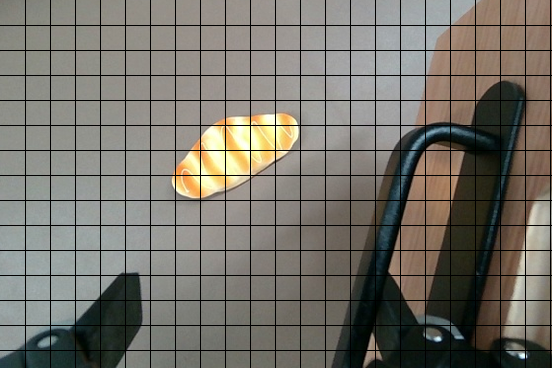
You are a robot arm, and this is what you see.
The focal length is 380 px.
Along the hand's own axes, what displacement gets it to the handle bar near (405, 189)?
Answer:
Right 0.055 metres / up 0.039 metres / back 0.028 metres
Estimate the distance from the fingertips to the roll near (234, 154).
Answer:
0.234 metres
